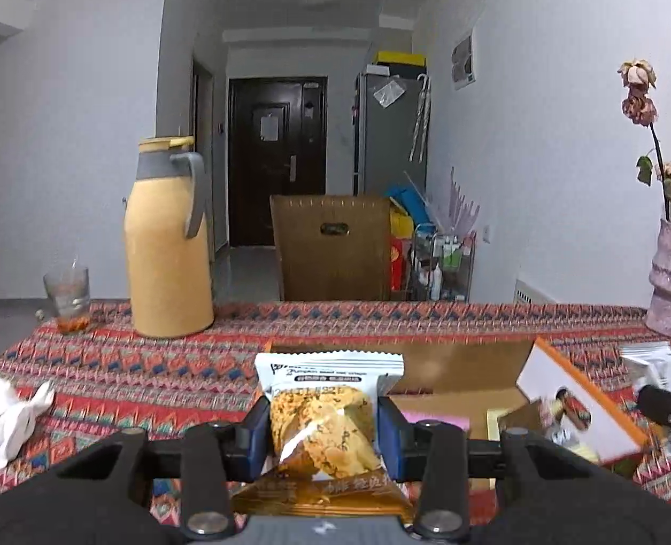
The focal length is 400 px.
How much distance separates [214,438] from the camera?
0.09 metres

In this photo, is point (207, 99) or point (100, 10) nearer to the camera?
point (100, 10)

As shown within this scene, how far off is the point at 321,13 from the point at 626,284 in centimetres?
396.6

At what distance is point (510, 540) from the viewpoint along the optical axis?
47mm

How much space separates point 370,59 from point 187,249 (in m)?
4.24

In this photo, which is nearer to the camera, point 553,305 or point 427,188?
point 553,305

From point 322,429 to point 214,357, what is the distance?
0.45 m

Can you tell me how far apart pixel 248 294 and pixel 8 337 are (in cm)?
196.8

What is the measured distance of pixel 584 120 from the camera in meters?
1.12

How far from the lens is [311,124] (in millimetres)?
4673

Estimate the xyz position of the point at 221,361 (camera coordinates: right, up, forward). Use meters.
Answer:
(-0.156, -0.121, 0.521)

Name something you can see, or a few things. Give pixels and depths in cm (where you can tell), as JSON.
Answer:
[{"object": "glass", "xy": [67, 293]}, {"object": "open red cardboard box", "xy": [584, 410], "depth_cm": 33.3}, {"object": "cookie snack packet", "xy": [326, 422], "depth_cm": 12.3}, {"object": "yellow thermos jug", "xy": [170, 240], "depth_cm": 55.8}]

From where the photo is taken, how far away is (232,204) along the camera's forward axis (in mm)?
4848

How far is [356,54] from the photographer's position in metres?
4.39

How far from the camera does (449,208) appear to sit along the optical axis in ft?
8.44

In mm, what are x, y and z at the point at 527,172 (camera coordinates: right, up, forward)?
(828, 446, 1558)

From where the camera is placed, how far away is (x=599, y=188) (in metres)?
1.08

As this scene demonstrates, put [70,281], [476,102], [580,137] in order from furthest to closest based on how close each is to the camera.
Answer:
1. [476,102]
2. [580,137]
3. [70,281]
